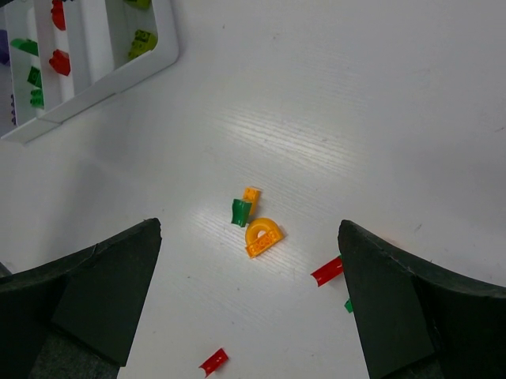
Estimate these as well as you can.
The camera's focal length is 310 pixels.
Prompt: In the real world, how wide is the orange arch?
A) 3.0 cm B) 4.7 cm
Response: B)

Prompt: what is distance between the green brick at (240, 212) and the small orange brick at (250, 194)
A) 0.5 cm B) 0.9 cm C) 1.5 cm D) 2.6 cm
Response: D)

